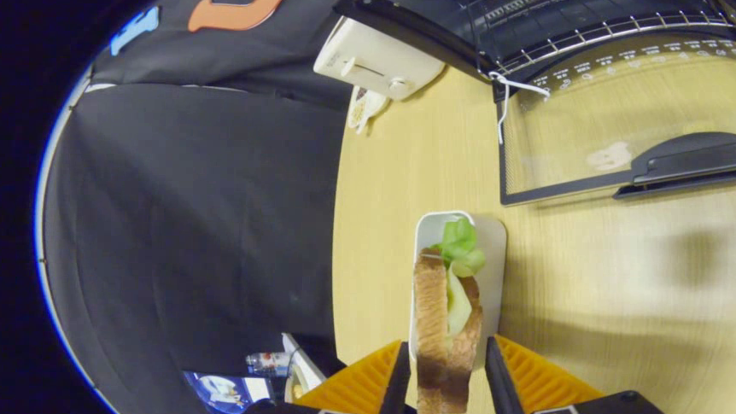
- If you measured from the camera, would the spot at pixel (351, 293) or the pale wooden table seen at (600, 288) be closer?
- the pale wooden table seen at (600, 288)
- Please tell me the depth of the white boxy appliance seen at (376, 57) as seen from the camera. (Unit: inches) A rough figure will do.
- 11in
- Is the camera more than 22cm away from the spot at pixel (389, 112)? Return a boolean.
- true
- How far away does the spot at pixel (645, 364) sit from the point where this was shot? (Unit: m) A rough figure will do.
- 0.07m
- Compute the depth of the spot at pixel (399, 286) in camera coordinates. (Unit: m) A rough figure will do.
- 0.32m
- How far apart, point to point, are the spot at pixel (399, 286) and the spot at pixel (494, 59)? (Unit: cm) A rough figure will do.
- 31cm
